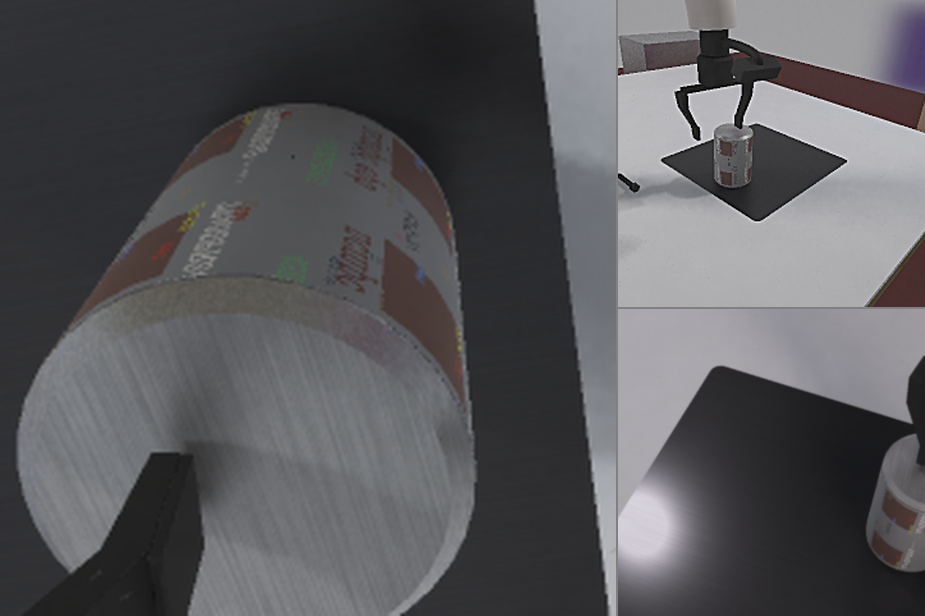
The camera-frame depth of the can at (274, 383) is 15 cm.
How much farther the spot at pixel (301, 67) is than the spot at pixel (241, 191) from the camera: 6 cm.
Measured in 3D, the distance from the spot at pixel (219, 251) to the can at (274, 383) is 2 cm.
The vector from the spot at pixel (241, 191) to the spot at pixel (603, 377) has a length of 13 cm.
